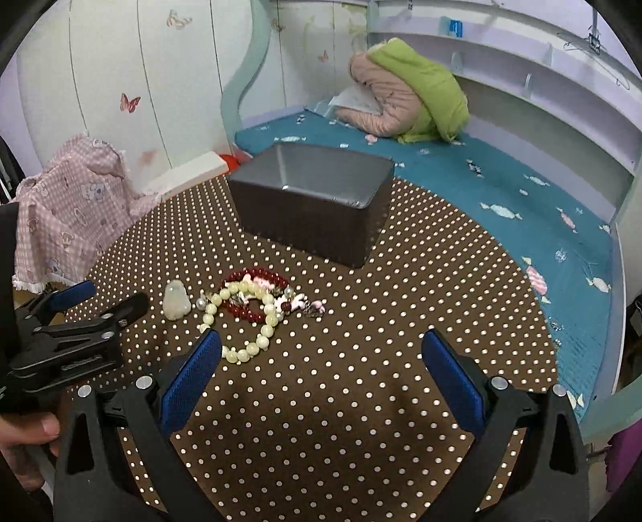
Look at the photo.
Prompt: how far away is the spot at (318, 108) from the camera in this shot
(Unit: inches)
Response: It's about 54.8 inches away.

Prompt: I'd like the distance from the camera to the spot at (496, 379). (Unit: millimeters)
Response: The camera is 63 millimeters from the spot at (496, 379).

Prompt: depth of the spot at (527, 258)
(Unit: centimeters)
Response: Looks like 55.6 centimeters.

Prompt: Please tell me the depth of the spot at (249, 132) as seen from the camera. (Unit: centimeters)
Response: Roughly 126.3 centimeters.

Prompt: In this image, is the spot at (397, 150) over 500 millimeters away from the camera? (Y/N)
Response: Y.

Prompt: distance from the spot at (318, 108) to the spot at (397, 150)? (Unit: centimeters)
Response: Just about 70.8 centimeters.

